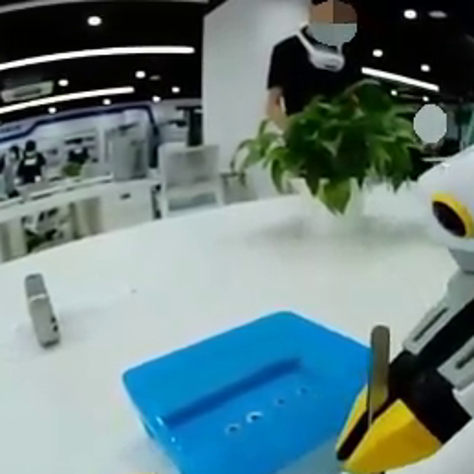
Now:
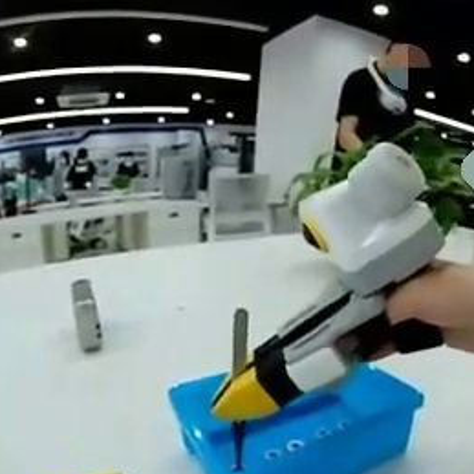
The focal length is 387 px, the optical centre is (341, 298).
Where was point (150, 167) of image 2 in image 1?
[99, 151]
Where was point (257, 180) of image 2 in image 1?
[206, 151]
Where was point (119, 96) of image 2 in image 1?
[63, 83]
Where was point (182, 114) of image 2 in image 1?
[127, 94]
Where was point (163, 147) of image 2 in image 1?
[111, 129]
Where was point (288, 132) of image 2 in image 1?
[233, 101]
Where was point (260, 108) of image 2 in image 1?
[205, 80]
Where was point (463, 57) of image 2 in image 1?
[410, 14]
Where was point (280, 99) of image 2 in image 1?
[225, 69]
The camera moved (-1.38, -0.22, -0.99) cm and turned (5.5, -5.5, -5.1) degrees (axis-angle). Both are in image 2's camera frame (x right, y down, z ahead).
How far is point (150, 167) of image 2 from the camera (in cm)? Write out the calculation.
Same point in image 1: (99, 151)
Lens distortion: too large to triangulate
Depth by eye ≈ 479.6 cm
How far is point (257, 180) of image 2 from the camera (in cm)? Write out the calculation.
Same point in image 1: (206, 151)
Lens distortion: too large to triangulate
Depth by eye ≈ 300.2 cm
